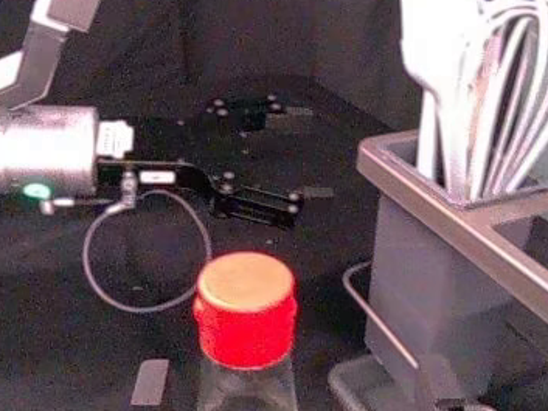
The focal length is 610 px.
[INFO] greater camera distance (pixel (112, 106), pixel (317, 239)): Pixel (112, 106).
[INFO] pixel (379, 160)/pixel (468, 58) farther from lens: Pixel (379, 160).
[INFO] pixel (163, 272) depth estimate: 46.7 centimeters.
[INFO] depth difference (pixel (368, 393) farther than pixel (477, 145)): 9.9 centimeters.
